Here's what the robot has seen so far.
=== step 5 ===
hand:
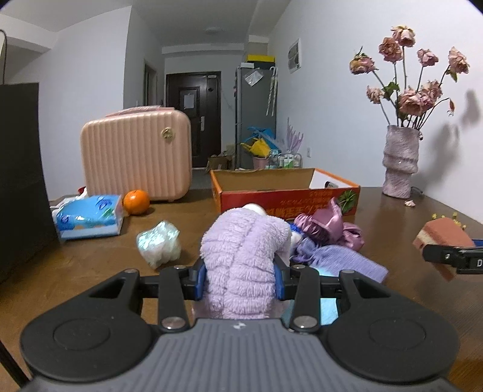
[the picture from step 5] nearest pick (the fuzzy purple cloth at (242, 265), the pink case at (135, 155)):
the fuzzy purple cloth
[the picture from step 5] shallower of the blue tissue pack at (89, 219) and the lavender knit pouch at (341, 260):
the lavender knit pouch
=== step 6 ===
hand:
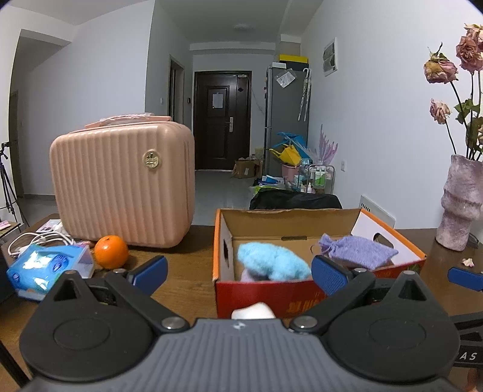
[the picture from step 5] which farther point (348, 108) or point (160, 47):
point (160, 47)
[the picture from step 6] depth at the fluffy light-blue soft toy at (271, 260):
9.7 inches
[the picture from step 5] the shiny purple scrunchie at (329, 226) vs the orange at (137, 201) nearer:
the shiny purple scrunchie
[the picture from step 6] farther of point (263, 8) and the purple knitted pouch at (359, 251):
point (263, 8)
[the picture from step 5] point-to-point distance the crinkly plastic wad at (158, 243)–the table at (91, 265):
5.3 inches
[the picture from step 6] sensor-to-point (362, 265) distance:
10.3 inches
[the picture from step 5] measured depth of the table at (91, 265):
11.5 inches
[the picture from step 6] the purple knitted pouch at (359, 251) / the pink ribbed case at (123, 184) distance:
15.5 inches
